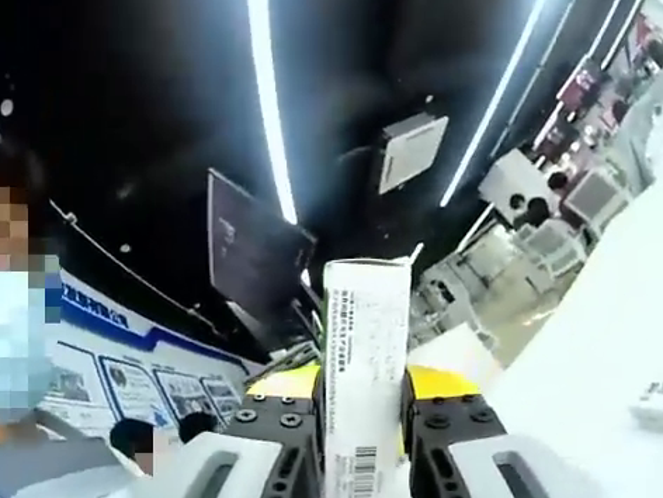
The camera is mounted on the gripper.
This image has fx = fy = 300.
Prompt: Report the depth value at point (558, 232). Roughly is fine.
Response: 2.02 meters.

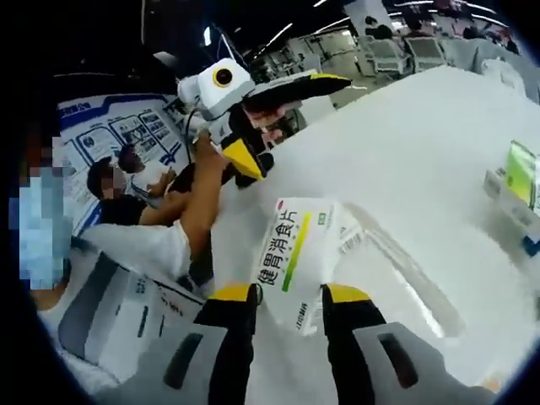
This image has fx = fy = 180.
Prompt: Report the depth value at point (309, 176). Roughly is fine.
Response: 0.27 meters.

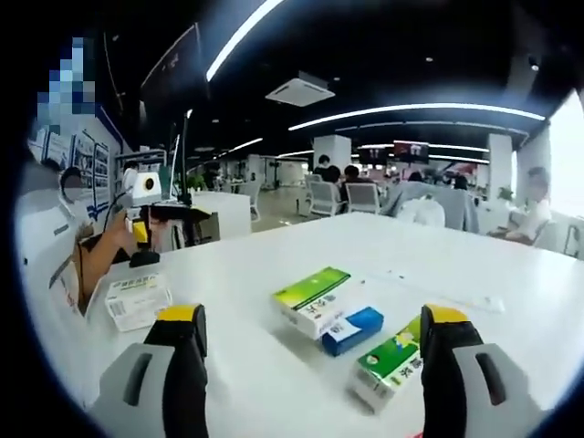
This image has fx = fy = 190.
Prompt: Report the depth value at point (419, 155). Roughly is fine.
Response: 2.85 meters.

